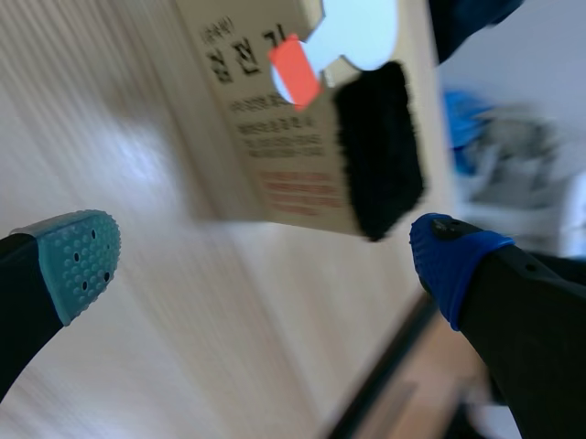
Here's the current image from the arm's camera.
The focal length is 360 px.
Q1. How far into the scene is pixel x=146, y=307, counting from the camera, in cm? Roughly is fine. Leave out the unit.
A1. 25

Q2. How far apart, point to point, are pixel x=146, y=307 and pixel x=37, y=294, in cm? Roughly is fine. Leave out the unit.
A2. 18

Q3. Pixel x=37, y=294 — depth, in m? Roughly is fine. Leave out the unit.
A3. 0.08

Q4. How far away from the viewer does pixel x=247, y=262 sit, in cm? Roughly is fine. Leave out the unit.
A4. 30

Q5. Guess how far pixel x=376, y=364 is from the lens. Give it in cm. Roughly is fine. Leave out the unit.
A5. 48

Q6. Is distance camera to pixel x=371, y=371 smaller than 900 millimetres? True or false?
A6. True

